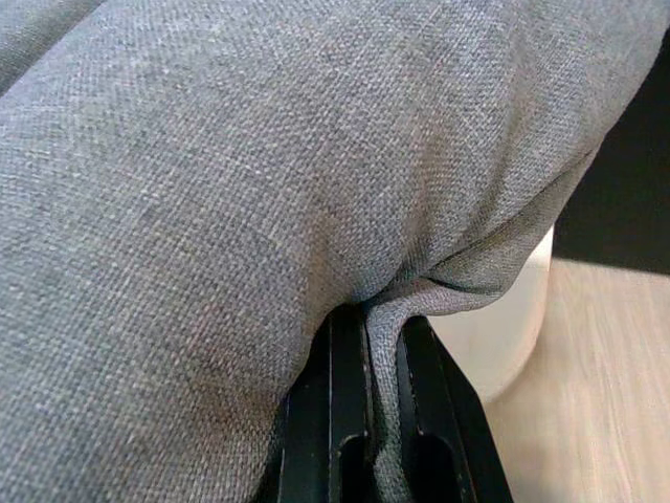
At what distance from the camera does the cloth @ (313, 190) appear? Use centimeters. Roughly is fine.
6 centimeters

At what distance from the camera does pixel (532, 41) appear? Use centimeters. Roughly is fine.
8 centimeters

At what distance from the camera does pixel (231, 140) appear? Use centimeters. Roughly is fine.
6 centimeters

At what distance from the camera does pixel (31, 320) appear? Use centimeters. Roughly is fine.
5 centimeters

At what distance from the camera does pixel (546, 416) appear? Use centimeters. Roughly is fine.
50 centimeters

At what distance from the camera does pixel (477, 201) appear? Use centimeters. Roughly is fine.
8 centimeters

